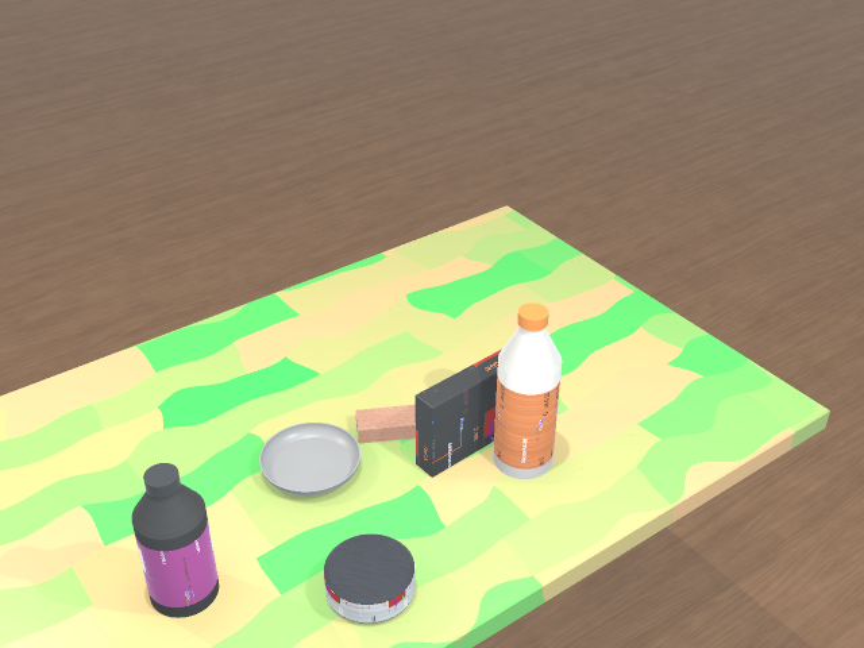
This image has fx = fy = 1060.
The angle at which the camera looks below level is 36 degrees.
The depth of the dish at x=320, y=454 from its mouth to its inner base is 1.3 cm.
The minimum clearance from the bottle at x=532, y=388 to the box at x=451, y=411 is 0.7 cm.
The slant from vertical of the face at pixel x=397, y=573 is 90 degrees.
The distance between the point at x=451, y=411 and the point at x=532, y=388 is 9.4 cm.
